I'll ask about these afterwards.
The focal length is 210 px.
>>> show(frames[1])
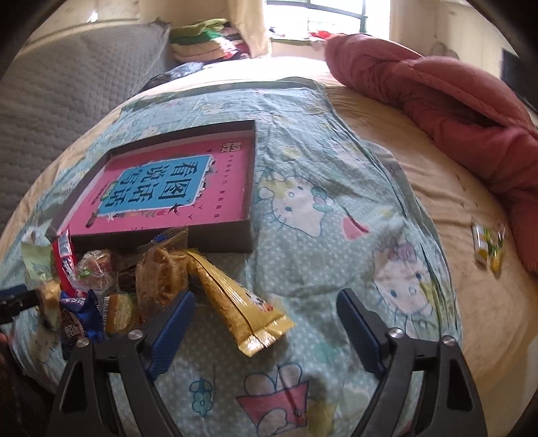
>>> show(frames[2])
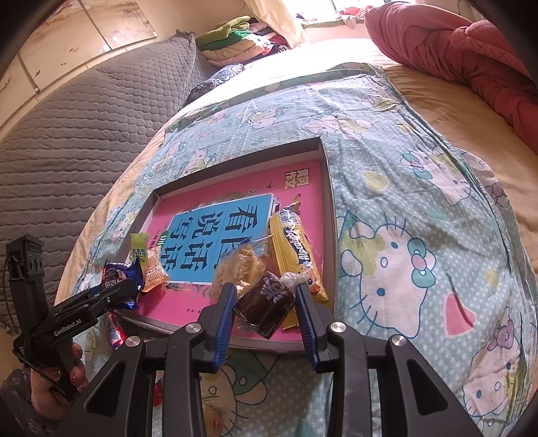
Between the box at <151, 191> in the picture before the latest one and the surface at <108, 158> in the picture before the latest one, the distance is 7.7 in.
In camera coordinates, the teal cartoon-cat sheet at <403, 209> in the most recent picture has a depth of 6.5 in.
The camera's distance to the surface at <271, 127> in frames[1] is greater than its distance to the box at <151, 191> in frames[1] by 4.1 in.
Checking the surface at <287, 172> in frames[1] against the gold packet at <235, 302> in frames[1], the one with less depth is the gold packet at <235, 302> in frames[1].
